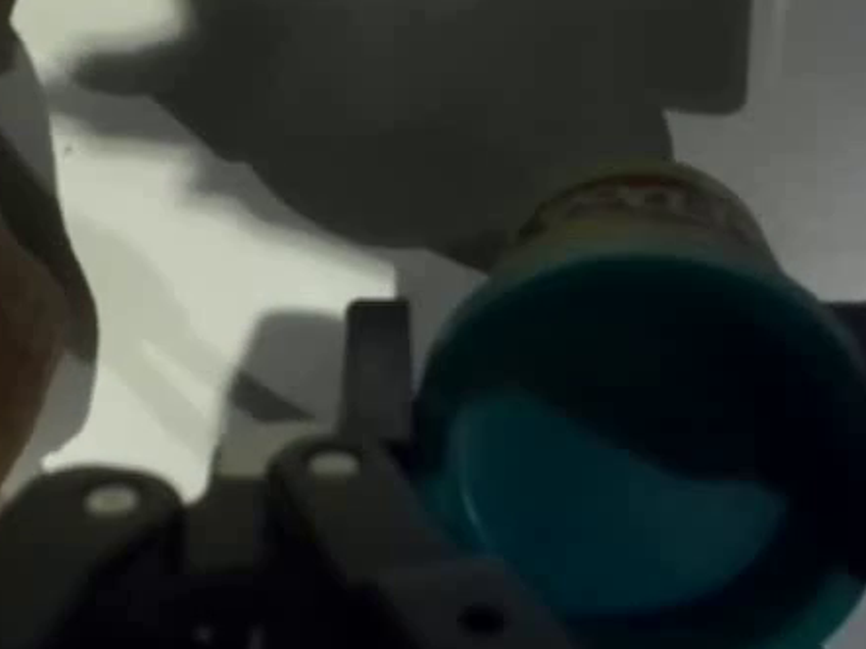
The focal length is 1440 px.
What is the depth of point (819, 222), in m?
0.218
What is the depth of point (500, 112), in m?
0.217
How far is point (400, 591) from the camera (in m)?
0.099
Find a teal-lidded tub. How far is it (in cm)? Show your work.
Location: (639, 438)
Endpoints: (484, 273), (860, 596)
Apparent size = sqrt((860 - 484)**2 + (596 - 273)**2) = 496 px
True size ~ 4.9 cm
Distance = focal length * true size / apparent size = 1440 * 4.9 / 496 = 14.2 cm
